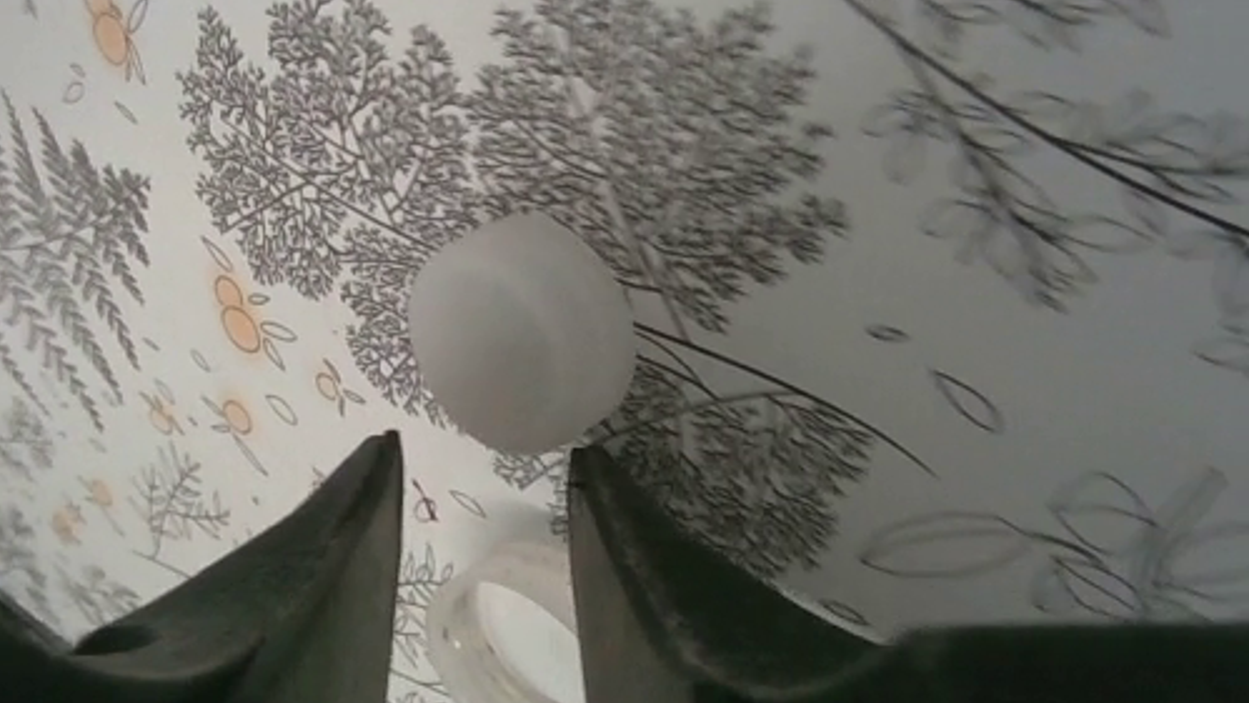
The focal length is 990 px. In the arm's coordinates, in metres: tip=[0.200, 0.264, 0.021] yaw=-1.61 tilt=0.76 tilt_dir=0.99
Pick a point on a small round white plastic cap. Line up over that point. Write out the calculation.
Small round white plastic cap: pixel (524, 343)
Going straight down, the gripper lands at: (529, 437)
Offset right in the picture ≈ 0.008 m
Offset up in the picture ≈ 0.024 m
Picture right, in the arm's axes = (cos(yaw), sin(yaw)) = (cos(-1.61), sin(-1.61)) = (-0.039, -0.999)
Picture up, in the arm's axes = (-sin(yaw), cos(yaw)) = (0.999, -0.039)
Move = offset right × picture right + offset up × picture up = 0.008 × (-0.039, -0.999) + 0.024 × (0.999, -0.039) = (0.024, -0.009) m
Goal = tip + move = (0.200, 0.264) + (0.024, -0.009) = (0.224, 0.255) m
Length of the move = √(0.024² + (-0.009)²) = 0.026 m
Lined up before moving (within 0.02 m)? 0.026 ≥ 0.02, so no
